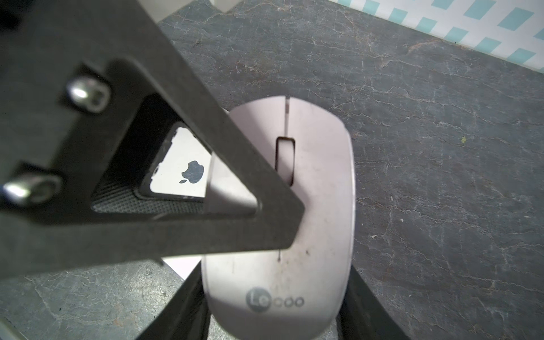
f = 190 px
Verify: the surface at [69, 77] has smaller depth from the camera than the surface at [399, 191].
A: Yes B: No
A
nearer the camera? the surface at [476, 266] or the surface at [296, 76]
A: the surface at [476, 266] B: the surface at [296, 76]
A
Depth-wise, which is further back, the surface at [143, 289] or the surface at [333, 318]?
A: the surface at [333, 318] B: the surface at [143, 289]
B
How far into the scene is the surface at [467, 305], counting from the camera?
A: 234mm B: 424mm
A
Find the real distance, not the image one, between the surface at [467, 305] and the surface at [476, 266].
A: 48mm B: 70mm
A
